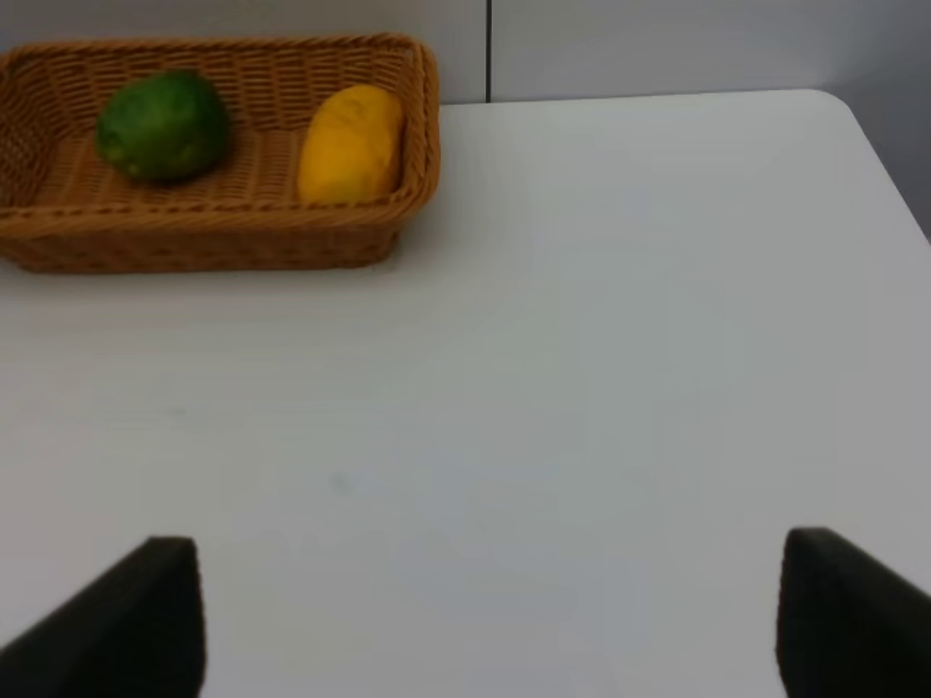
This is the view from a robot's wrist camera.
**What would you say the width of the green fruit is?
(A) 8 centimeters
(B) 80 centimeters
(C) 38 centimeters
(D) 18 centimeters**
A

